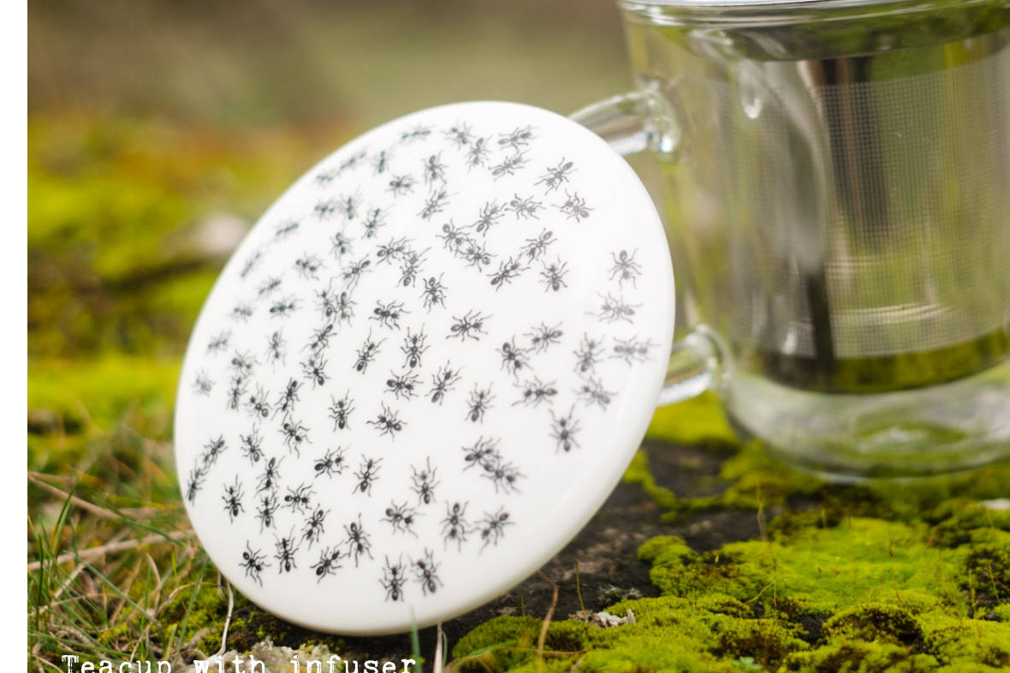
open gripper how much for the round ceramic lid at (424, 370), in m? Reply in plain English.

My estimate is 0.089 meters.

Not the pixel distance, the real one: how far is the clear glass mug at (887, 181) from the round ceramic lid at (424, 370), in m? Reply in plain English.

I'd say 0.084 meters.

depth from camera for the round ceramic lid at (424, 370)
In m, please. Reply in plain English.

I'd estimate 0.222 meters.

